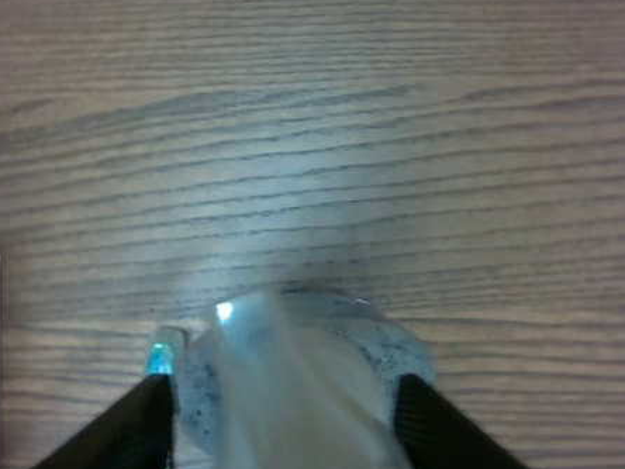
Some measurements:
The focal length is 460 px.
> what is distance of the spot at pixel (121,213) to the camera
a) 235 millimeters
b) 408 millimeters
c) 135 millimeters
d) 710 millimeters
a) 235 millimeters
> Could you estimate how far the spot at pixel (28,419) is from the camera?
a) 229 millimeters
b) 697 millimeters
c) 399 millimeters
a) 229 millimeters
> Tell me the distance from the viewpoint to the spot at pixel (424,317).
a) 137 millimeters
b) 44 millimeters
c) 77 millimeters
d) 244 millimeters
d) 244 millimeters
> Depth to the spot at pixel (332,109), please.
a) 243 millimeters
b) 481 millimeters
a) 243 millimeters
